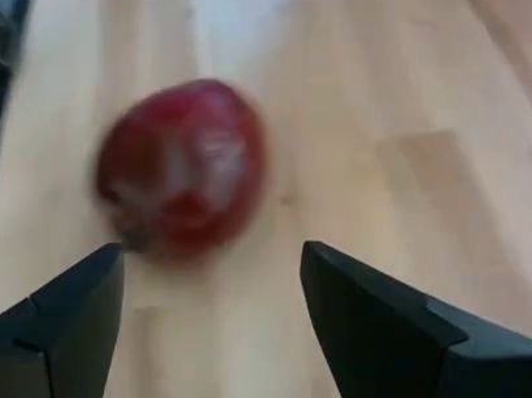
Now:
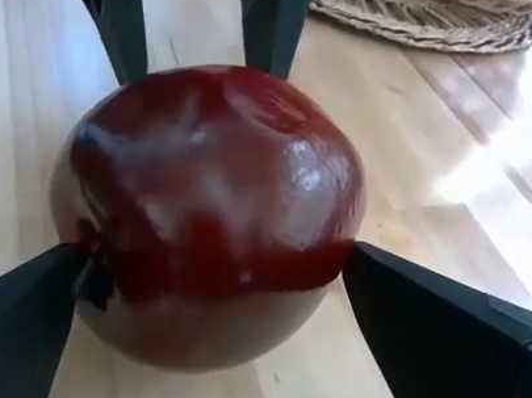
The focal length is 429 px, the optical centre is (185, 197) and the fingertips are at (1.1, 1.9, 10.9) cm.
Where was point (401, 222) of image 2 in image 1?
[373, 152]
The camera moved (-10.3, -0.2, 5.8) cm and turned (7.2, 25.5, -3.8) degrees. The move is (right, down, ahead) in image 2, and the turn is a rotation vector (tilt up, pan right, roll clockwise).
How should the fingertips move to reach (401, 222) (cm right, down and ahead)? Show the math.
Same point in image 1: (373, 152)
Lens distortion: small
Without the rotation = (373, 152) rotated by (-7.2, -25.5, 3.8) degrees = (171, 214)
Parallax in x = 171 - 401 = -230 px
Pixels from centre = 171 - 185 = -14 px
Depth = (focal length × move right - pixels from centre × move ahead) / parallax = (429 × (-10.3) - (-14) × 5.8) / (-230) = (-4418.7 - (-81.2)) / (-230) = -4337.5 / (-230) = 18.9 cm
Right of the camera = (x - centre x) × depth / focal length = (401 - 185) × 18.9 / 429 = 9.5 cm
Down from the camera = (y - centre y) × depth / focal length = (222 - 197) × 18.9 / 429 = 1.1 cm
Offset = (right, down, depth) - fingertips = (9.5, 1.1, 18.9) - (1.1, 1.9, 10.9) = (8.4, -0.8, 8.0) cm
If I closed now, would that point be between the fingertips? no
